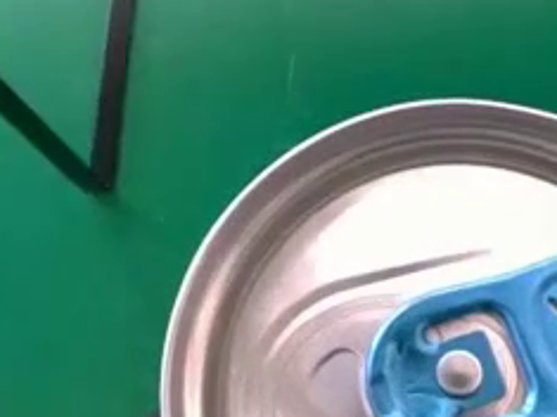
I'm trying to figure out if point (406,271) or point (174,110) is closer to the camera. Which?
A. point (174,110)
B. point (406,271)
B.
